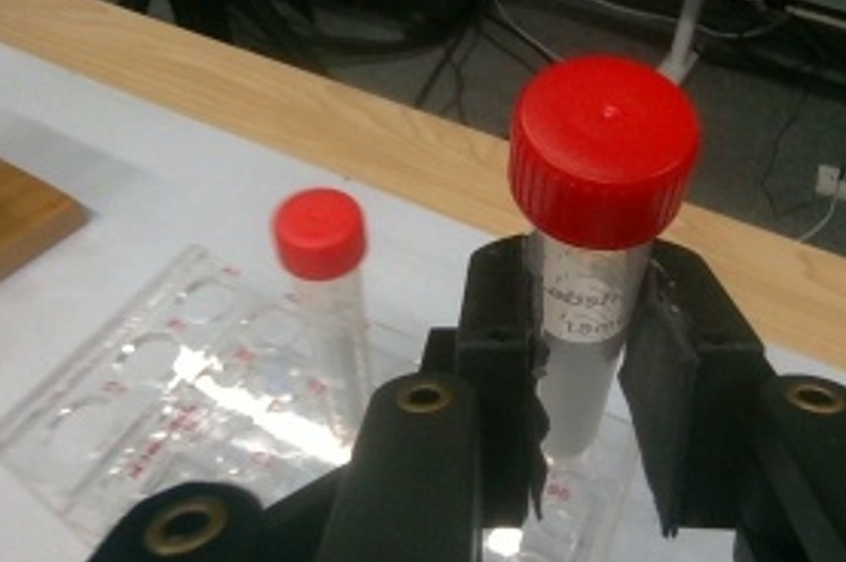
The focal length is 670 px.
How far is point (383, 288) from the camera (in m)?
0.303
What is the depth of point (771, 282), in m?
0.351
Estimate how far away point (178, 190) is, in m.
0.338
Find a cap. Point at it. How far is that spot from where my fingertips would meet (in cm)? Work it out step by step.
Where the fingertips would meet: at (567, 297), depth ≈ 11.2 cm
Cap: at (603, 117), depth ≈ 6.1 cm
Ahead = object depth − fingertip depth = 6.1 − 11.2 = -5.1 cm
Right of the fingertips ≈ -0.1 cm
Down from the fingertips ≈ -1.9 cm
Total distance = √(ahead² + right² + down²) = √((-5.1)² + (-0.1)² + (-1.9)²) = 5.4 cm
